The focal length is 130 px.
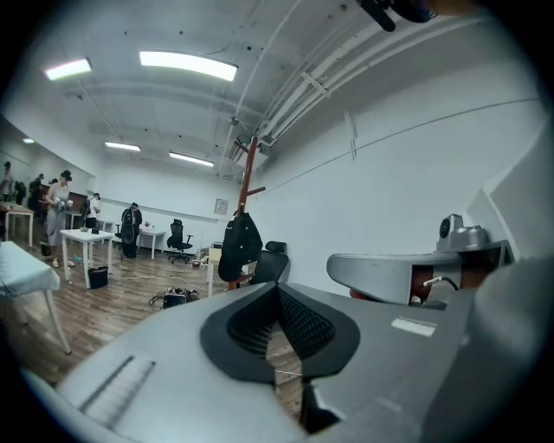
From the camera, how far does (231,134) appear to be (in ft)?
9.292

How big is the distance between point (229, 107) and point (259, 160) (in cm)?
132.6

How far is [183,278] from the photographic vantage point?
242.1 cm

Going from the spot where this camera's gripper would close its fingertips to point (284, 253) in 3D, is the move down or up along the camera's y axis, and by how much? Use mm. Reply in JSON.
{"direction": "down", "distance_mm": 447}

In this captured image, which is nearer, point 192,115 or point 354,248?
point 354,248

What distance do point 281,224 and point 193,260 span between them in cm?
343.0

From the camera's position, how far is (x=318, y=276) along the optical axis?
1349mm

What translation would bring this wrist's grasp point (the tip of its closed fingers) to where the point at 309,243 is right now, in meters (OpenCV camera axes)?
(0.378, 0.231, 1.455)

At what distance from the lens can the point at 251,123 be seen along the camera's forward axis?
2298 mm

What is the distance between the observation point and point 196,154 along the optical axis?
132.89 inches

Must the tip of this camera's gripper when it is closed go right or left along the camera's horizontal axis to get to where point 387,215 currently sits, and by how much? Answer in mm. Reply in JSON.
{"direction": "right", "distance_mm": 860}

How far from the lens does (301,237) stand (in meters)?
1.698

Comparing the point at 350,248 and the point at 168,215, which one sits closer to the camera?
the point at 350,248

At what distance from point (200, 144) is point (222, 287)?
152.51 inches

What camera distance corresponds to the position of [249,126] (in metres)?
2.327

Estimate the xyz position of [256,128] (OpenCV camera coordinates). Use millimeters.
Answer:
(-434, -1871, 2309)

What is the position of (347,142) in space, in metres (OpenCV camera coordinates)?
(0.787, -0.888, 1.248)

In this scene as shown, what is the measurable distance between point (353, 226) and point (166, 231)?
17.032ft

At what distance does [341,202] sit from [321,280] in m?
0.854

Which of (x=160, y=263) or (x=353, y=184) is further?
(x=160, y=263)

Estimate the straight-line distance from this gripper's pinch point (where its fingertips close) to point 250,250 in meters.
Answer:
0.347

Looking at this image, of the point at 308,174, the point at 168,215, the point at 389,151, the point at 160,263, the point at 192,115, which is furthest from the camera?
the point at 168,215

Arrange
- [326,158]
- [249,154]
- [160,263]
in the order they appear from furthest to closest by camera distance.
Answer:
1. [160,263]
2. [326,158]
3. [249,154]

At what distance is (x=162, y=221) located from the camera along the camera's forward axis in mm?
3583

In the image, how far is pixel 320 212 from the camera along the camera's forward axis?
148.5 centimetres

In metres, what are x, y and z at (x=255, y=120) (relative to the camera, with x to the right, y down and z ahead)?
(-0.468, -2.106, 2.335)

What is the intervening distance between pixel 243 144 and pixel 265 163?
105.7cm
